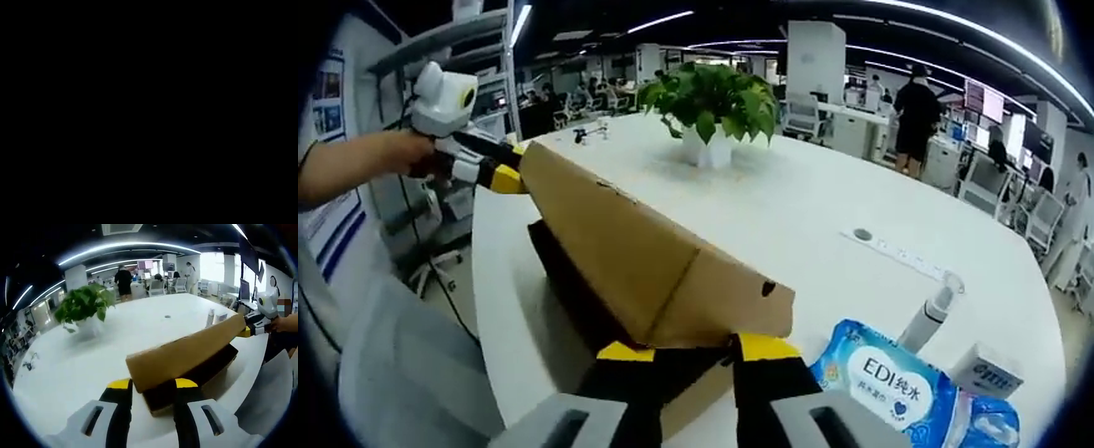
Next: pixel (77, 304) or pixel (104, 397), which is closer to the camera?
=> pixel (104, 397)
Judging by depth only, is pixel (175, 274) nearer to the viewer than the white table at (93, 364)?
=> No.
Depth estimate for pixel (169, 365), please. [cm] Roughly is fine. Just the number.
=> 10
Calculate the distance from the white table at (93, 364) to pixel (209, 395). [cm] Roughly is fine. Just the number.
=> 42
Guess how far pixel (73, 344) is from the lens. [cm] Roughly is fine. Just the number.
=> 45
